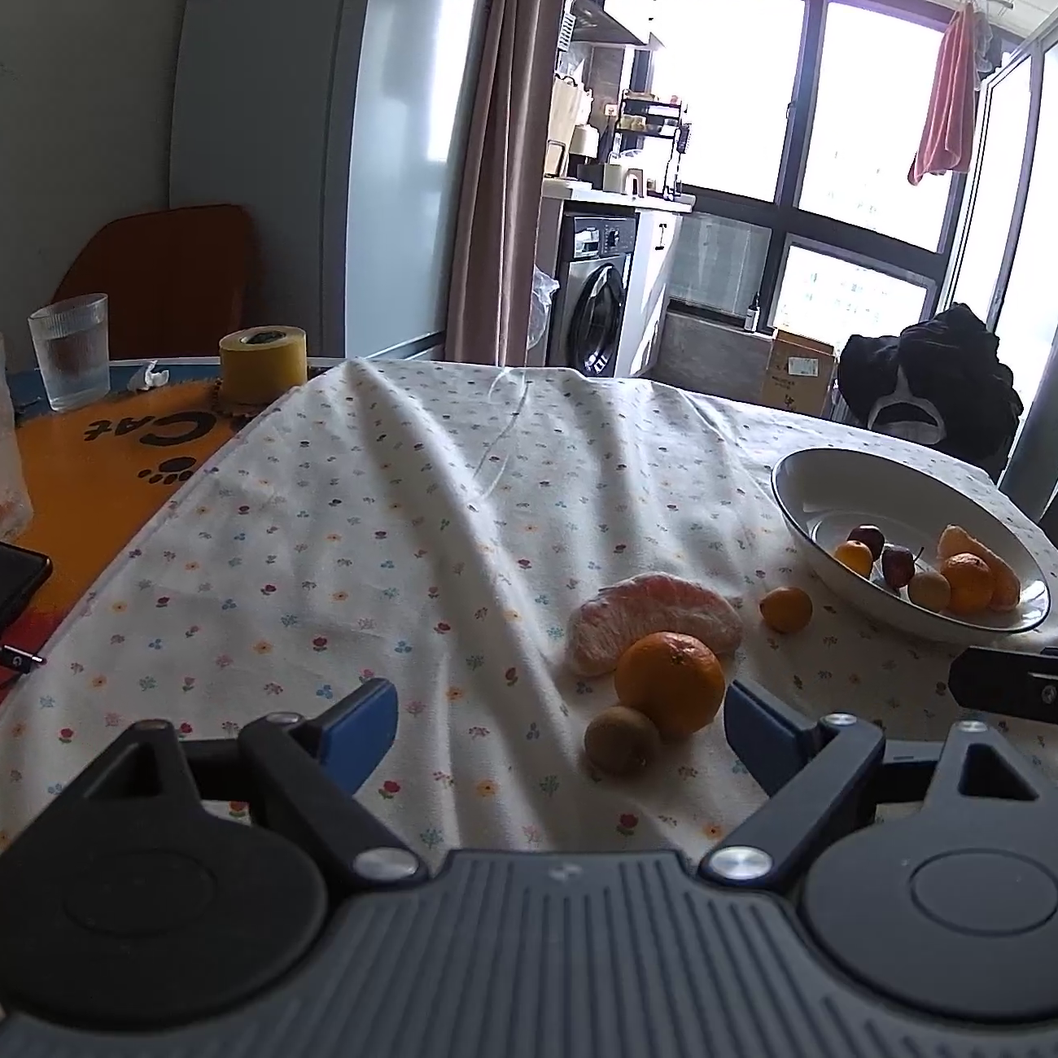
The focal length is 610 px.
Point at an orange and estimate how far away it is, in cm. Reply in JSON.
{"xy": [666, 677], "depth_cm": 22.1}
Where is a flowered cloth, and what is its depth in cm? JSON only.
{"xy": [417, 526], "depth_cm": 33.0}
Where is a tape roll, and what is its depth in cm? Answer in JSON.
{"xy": [264, 361], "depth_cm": 44.4}
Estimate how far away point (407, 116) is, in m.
0.842
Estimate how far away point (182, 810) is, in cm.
6.1
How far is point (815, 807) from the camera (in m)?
0.069
